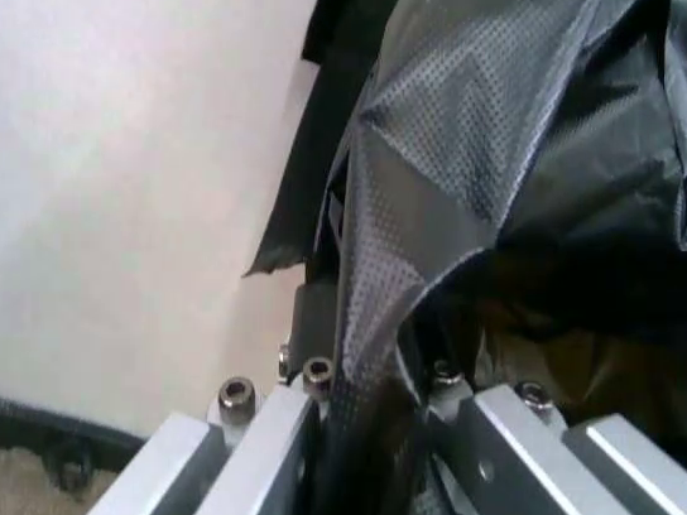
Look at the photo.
[request] What's the z-distance of the surface at column 142, row 212 from the camera?
A: 22.7cm
B: 32.5cm
[reply] B: 32.5cm
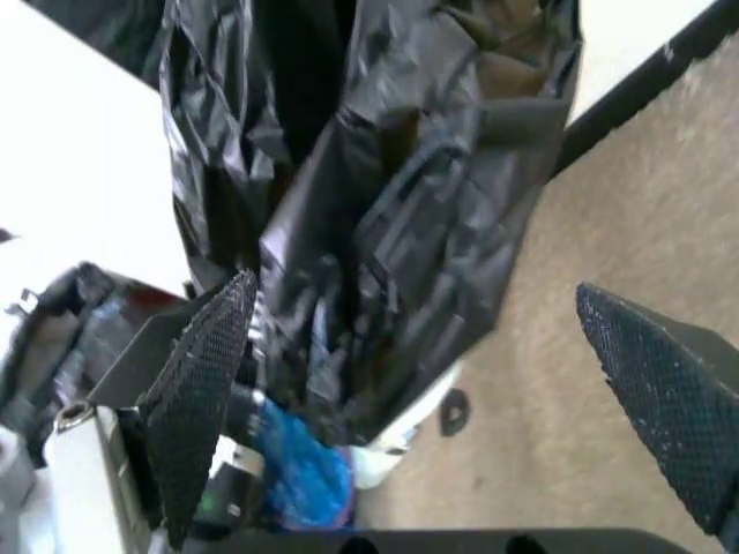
[request] What's the z-distance of the surface at column 700, row 290 from the camera?
A: 12.2cm
B: 78.1cm
C: 22.7cm
D: 42.1cm
[reply] D: 42.1cm
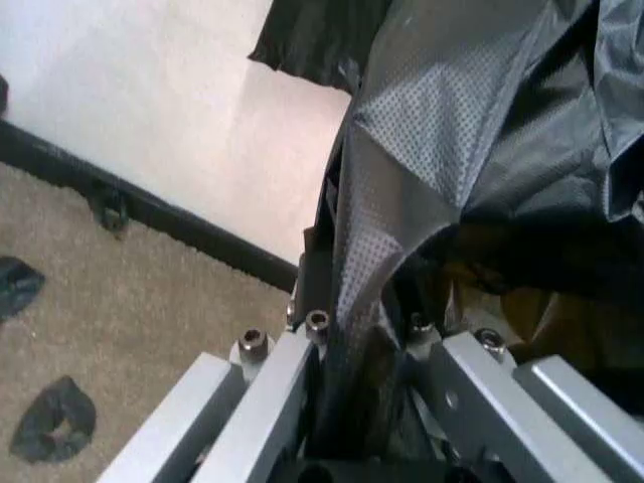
[request] What's the z-distance of the surface at column 145, row 332 from the camera?
A: 281.0cm
B: 78.4cm
C: 148.5cm
D: 41.4cm
[reply] D: 41.4cm
